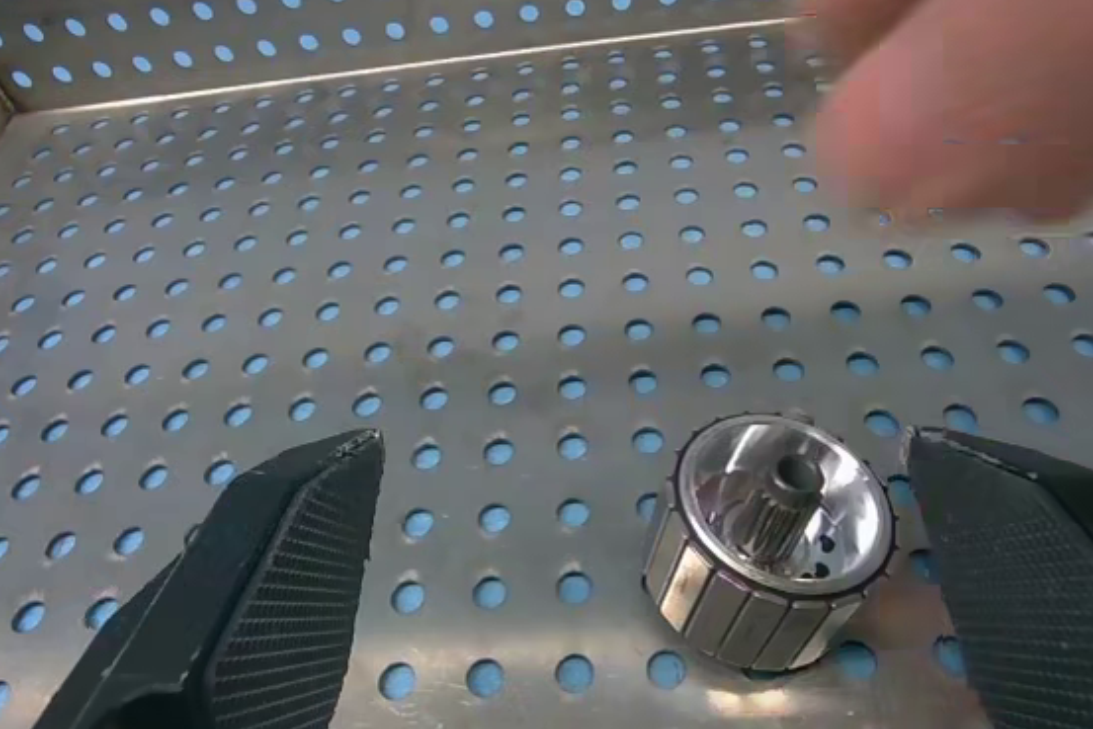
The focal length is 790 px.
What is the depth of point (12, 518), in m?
0.175
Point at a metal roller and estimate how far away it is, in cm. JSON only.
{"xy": [771, 544], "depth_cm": 12.1}
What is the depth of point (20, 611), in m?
0.160
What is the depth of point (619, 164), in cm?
22.9
